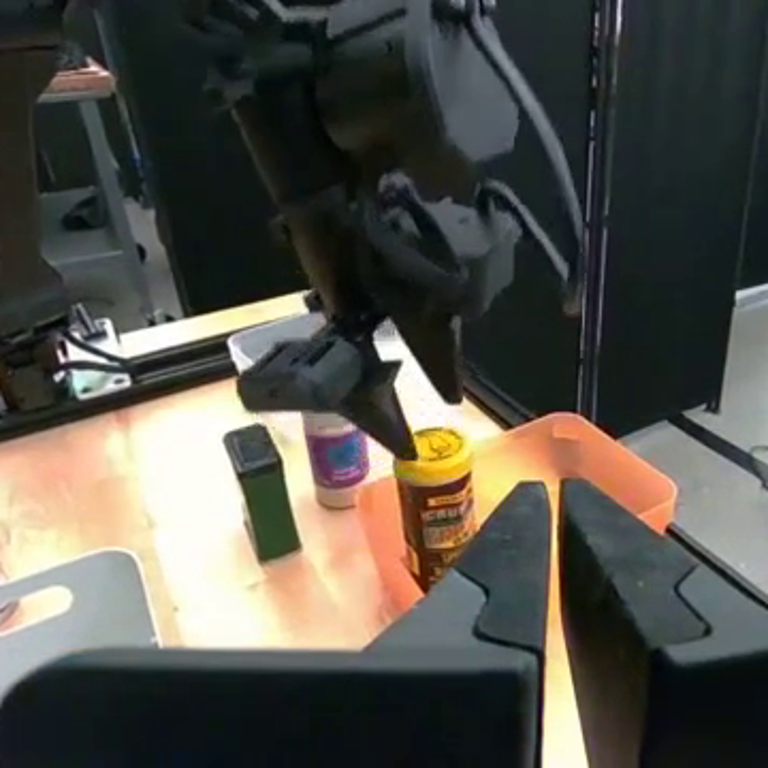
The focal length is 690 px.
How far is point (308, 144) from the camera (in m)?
0.31
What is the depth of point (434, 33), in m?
0.26
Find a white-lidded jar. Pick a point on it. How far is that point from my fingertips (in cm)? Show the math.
Where the fingertips would meet: at (550, 504), depth ~ 10.9 cm
White-lidded jar: at (336, 440), depth ~ 51.0 cm
Ahead = object depth - fingertip depth = 51.0 - 10.9 = 40.1 cm
Right of the fingertips ~ -11.9 cm
Down from the fingertips ~ 2.1 cm
Straight-line distance = sqrt(ahead**2 + right**2 + down**2) = sqrt(40.1**2 + (-11.9)**2 + 2.1**2) = 41.9 cm
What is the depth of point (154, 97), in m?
1.38
